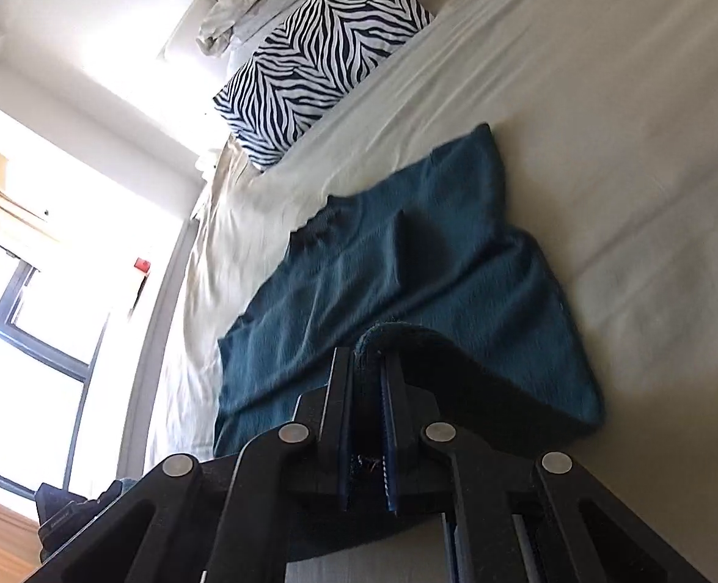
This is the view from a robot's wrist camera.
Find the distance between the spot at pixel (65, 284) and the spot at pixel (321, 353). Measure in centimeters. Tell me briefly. ~279 cm
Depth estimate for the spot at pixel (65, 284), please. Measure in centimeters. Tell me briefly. Looks like 220 cm.
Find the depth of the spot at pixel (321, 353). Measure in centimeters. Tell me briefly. Approximately 42 cm.
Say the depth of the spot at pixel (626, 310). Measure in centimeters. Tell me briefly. I'd say 20 cm.
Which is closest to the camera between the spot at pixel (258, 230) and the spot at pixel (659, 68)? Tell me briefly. The spot at pixel (659, 68), I think.
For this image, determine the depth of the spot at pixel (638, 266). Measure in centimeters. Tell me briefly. Estimated at 20 cm.
